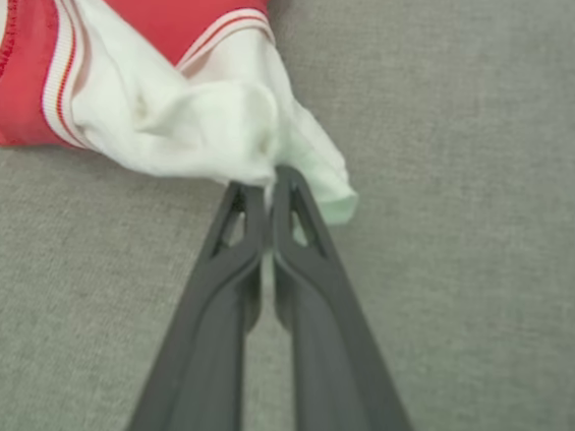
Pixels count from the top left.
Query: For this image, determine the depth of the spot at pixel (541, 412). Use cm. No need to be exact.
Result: 16 cm
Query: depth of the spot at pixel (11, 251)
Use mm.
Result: 199 mm
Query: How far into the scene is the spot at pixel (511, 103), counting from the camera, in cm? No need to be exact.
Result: 21 cm
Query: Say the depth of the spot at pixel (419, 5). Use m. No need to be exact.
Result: 0.25 m
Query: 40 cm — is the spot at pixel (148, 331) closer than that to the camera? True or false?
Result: true
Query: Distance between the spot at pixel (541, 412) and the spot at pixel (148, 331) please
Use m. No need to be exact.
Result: 0.13 m
